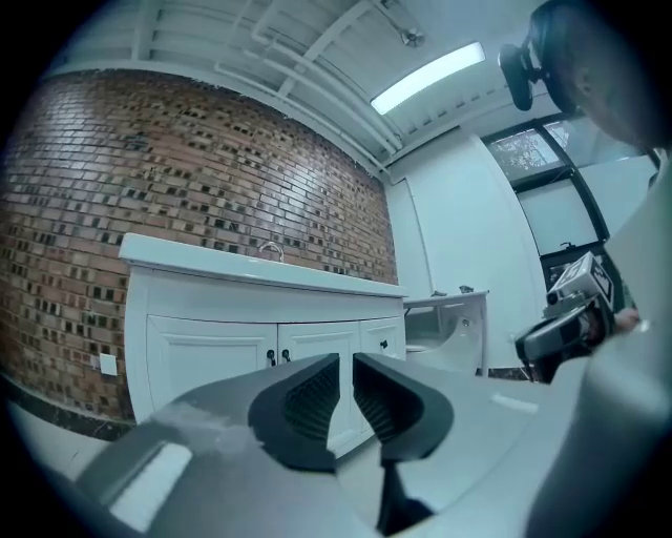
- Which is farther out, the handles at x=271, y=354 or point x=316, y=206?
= point x=316, y=206
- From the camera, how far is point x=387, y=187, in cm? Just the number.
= 199.2
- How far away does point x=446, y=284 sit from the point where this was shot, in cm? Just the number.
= 132.3
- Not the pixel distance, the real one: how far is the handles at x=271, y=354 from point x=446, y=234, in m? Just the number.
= 1.701
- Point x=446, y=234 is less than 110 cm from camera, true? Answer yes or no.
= no
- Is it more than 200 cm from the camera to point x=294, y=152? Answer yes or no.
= no
